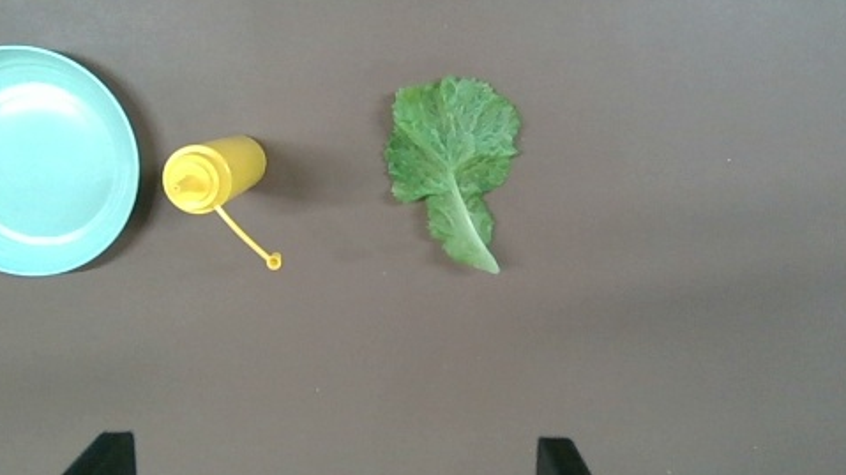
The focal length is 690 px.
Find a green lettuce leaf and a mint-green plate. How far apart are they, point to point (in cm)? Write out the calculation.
Green lettuce leaf: at (456, 152), depth ≈ 58.5 cm
Mint-green plate: at (23, 159), depth ≈ 60.1 cm
Difference in the image plane ≈ 38.1 cm
Depth difference = 60.1 − 58.5 = 1.6 cm
Straight-line distance = √(difference in the image plane² + depth difference²) = √(38.1² + 1.6²) = 38.1 cm
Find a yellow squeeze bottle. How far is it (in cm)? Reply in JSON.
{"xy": [218, 170], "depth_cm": 46.1}
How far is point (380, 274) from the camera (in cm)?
62.4
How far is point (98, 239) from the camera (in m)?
0.60
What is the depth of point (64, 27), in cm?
58.8
